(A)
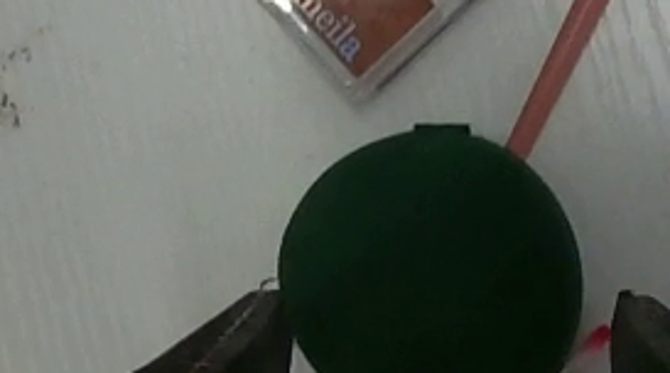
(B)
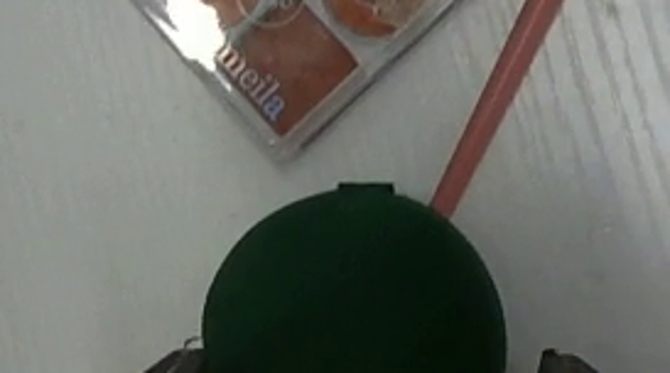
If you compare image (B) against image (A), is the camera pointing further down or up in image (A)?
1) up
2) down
2
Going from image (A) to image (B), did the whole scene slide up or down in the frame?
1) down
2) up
1
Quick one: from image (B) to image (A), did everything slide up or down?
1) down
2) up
2
